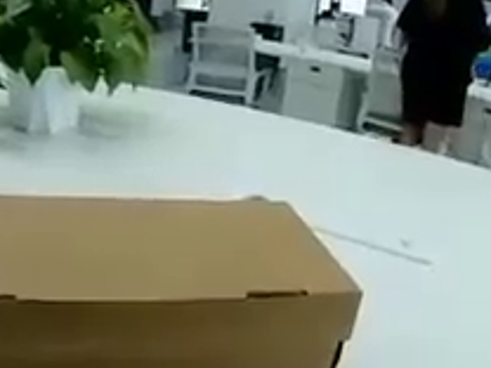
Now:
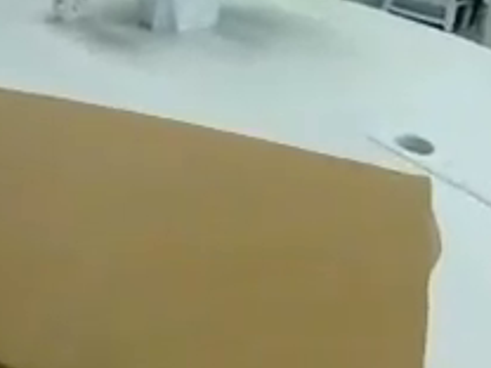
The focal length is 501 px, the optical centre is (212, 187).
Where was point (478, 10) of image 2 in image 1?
[275, 78]
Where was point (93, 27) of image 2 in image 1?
out of view
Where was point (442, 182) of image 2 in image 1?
hidden
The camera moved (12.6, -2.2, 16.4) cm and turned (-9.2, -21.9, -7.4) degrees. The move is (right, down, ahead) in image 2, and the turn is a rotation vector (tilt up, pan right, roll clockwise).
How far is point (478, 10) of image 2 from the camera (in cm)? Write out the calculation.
In image 1: (275, 78)
Lens distortion: too large to triangulate
Depth ≈ 290.1 cm
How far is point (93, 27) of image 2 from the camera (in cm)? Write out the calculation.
In image 1: out of view, so can't triangulate
Depth ≈ 76.4 cm
